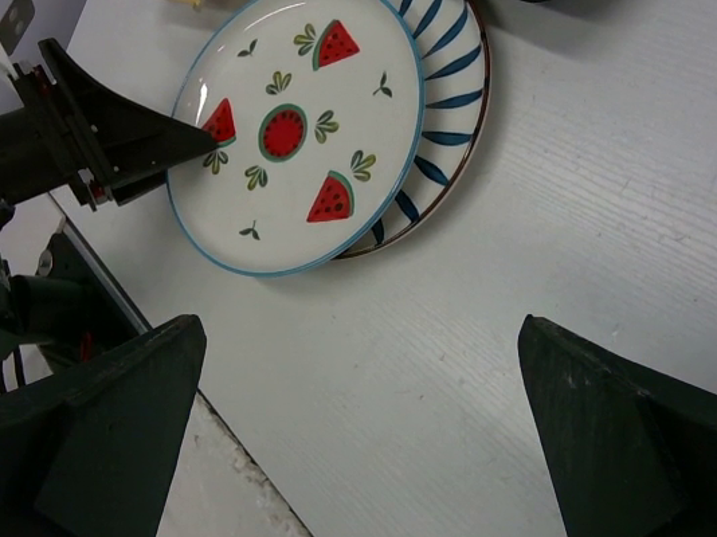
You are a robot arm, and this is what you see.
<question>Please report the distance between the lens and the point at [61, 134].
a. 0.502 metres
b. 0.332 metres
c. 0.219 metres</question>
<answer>b. 0.332 metres</answer>
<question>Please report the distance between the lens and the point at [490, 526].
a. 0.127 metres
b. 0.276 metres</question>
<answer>b. 0.276 metres</answer>
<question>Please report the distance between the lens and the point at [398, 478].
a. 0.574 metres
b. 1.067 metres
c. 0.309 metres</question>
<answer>c. 0.309 metres</answer>
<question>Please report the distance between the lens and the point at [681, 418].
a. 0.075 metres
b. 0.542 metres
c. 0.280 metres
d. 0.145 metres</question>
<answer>a. 0.075 metres</answer>
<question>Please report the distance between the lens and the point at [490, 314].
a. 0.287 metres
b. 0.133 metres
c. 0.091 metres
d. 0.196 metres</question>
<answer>a. 0.287 metres</answer>
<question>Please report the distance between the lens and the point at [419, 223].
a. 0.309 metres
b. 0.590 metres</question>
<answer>a. 0.309 metres</answer>
